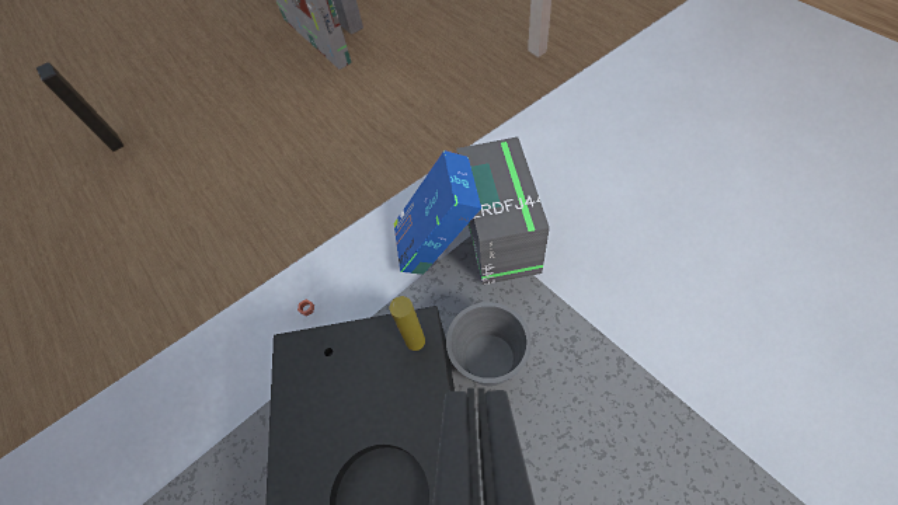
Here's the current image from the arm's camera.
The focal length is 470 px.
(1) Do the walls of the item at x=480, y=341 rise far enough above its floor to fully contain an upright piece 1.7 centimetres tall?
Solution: Yes.
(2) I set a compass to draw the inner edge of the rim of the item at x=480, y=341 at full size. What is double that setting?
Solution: 4.2 centimetres.
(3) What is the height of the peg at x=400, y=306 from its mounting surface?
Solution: 4.2 centimetres.
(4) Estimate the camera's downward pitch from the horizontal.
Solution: 59 degrees.
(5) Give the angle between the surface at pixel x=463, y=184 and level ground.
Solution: 34 degrees.
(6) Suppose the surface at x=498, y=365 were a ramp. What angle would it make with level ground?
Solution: 0 degrees.
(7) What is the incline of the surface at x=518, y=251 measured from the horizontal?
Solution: 90 degrees.
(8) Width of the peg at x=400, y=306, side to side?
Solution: 1.0 centimetres.
